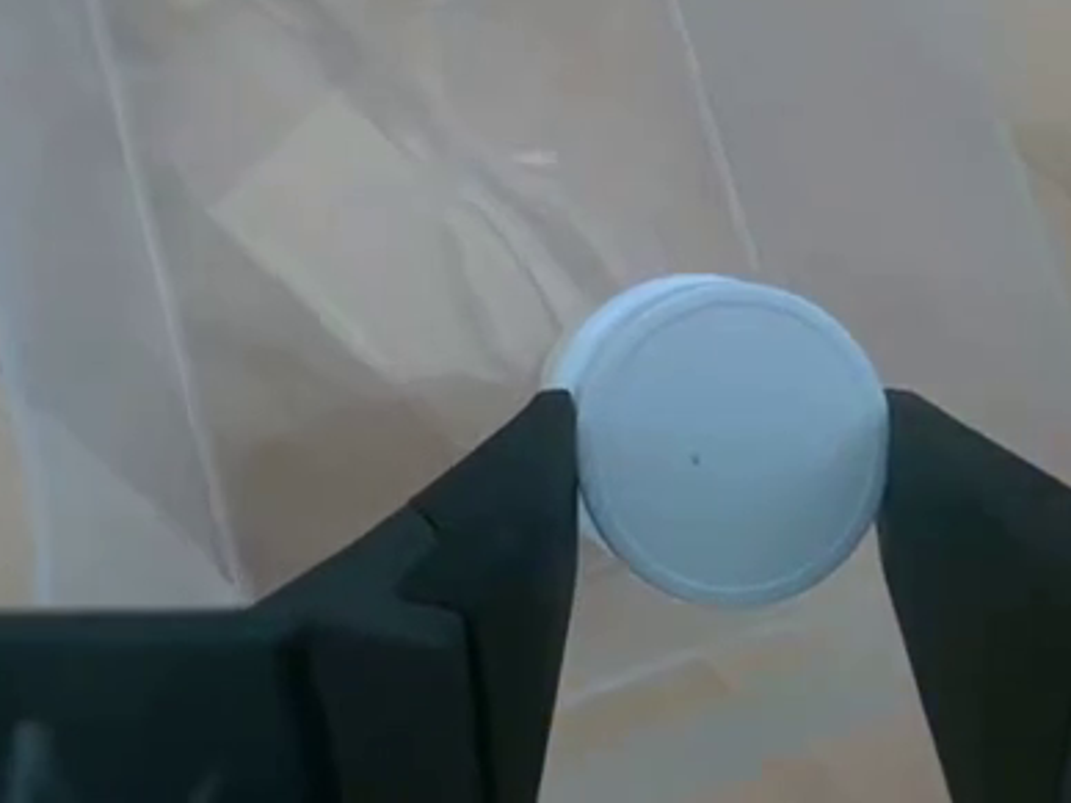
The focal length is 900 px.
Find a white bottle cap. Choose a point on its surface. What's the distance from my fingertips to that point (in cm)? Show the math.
Where the fingertips would meet: at (712, 461), depth ≈ 10.9 cm
White bottle cap: at (719, 376), depth ≈ 9.7 cm
Ahead = object depth - fingertip depth = 9.7 - 10.9 = -1.2 cm
Right of the fingertips ≈ 0.0 cm
Down from the fingertips ≈ -1.1 cm
Distance = √(ahead² + right² + down²) = √((-1.2)² + 0.0² + (-1.1)²) = 1.6 cm
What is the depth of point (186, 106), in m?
0.179
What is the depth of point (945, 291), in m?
0.204
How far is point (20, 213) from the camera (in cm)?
17.1
